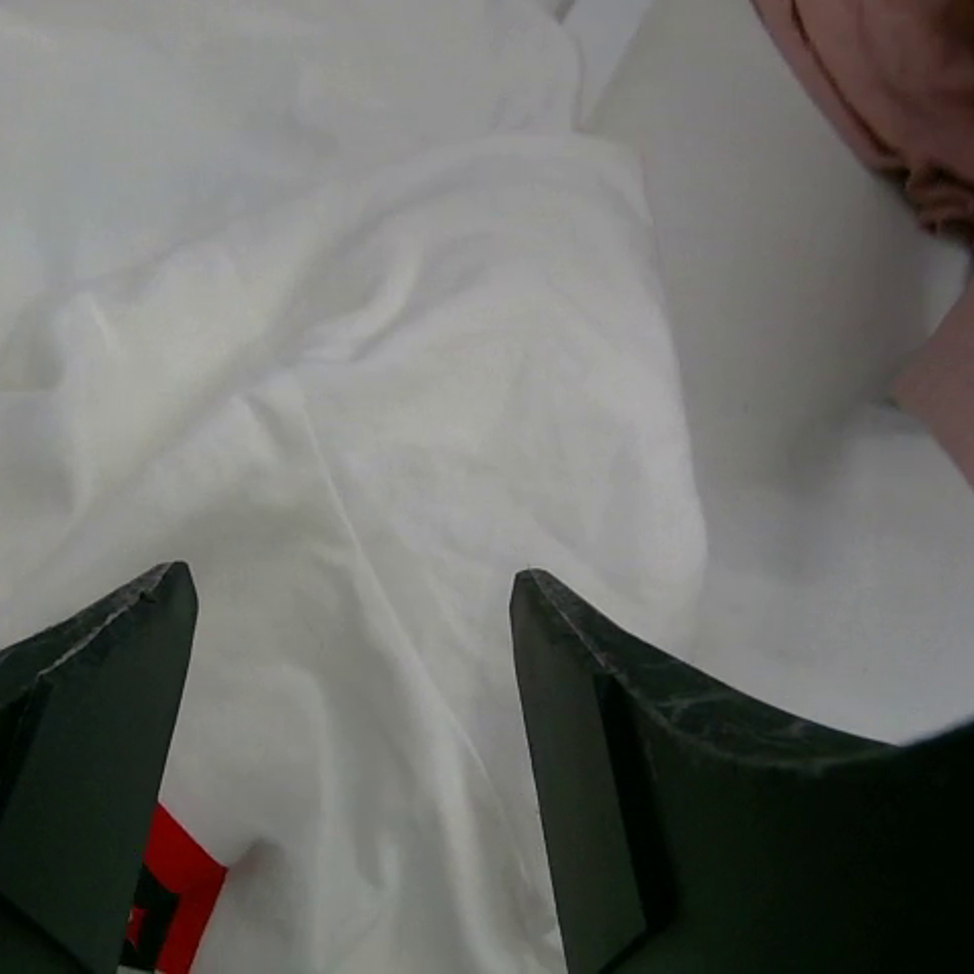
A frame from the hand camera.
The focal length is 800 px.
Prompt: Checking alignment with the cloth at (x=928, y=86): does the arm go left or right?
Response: right

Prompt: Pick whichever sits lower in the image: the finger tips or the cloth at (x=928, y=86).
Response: the finger tips

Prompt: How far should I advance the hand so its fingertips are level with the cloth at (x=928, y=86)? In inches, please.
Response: about 12.7 inches

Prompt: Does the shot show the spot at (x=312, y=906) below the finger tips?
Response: yes

